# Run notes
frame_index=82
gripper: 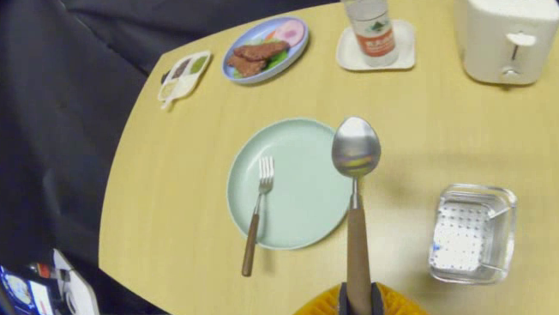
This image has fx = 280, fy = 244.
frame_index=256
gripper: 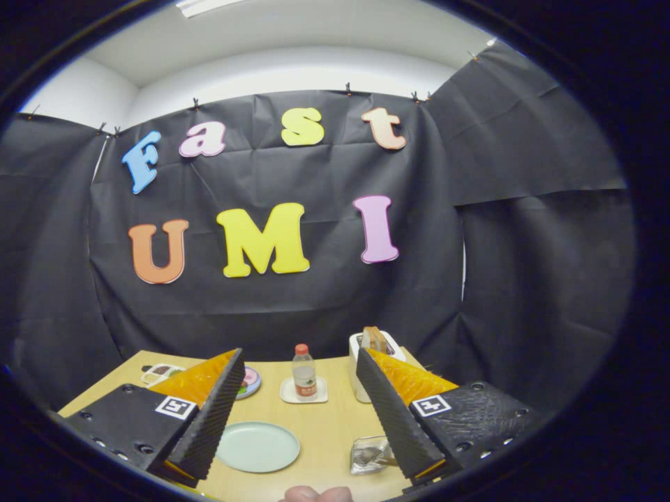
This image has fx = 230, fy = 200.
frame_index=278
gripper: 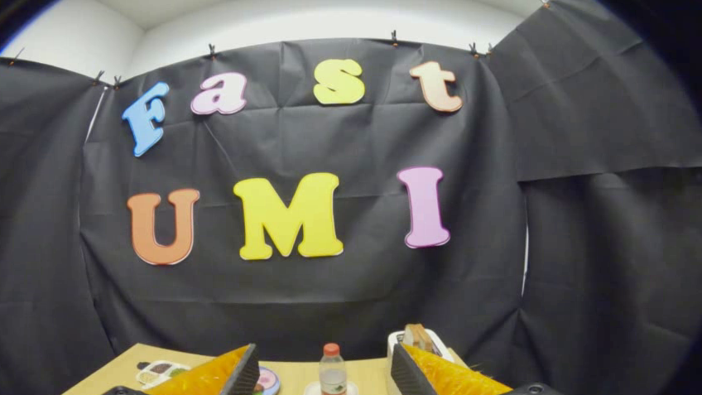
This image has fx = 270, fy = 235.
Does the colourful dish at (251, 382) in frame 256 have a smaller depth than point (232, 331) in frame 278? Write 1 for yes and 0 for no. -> 1
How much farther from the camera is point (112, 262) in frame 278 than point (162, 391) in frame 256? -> 26.1 inches
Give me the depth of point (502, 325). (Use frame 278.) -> 30.2 inches
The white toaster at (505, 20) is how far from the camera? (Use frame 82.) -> 7.6 inches
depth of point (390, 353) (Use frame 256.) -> 19.9 inches
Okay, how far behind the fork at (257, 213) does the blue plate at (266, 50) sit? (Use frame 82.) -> 6.1 inches
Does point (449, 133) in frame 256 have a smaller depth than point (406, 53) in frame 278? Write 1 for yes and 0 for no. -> 1
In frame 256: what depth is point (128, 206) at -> 27.3 inches
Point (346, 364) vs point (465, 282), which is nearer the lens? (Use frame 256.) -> Point (346, 364)
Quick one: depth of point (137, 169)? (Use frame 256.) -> 27.7 inches
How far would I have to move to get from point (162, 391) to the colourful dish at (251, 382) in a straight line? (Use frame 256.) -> 26.4 inches
